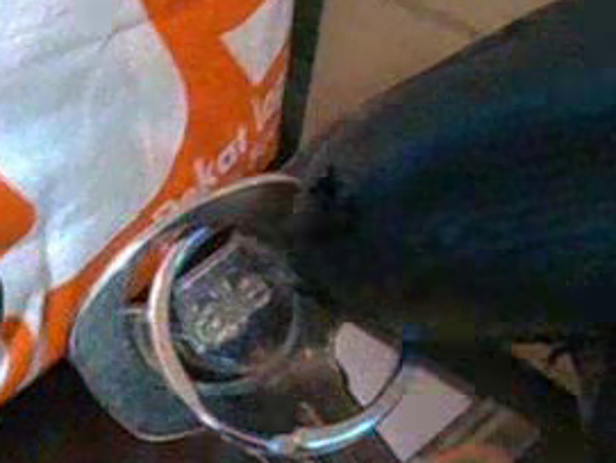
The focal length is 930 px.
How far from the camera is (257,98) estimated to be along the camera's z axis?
0.363 m

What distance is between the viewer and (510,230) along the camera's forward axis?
0.083 meters

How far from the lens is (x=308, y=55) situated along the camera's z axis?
0.412 m

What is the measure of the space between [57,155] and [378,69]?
16.0 centimetres

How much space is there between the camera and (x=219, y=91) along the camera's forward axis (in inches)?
13.21

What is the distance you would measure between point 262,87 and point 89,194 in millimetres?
99

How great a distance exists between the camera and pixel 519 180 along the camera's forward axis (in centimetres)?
8.2

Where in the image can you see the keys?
[253,350]

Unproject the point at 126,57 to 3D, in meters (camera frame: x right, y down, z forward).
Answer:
(-0.056, -0.053, 0.278)

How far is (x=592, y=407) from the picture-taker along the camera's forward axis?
3.63 inches

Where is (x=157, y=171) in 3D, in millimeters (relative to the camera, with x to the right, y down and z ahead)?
(-53, -21, 320)

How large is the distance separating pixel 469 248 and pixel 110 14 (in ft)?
0.669

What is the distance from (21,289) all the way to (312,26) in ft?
0.614

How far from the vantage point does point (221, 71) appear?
1.087 ft

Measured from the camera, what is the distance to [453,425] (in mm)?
350
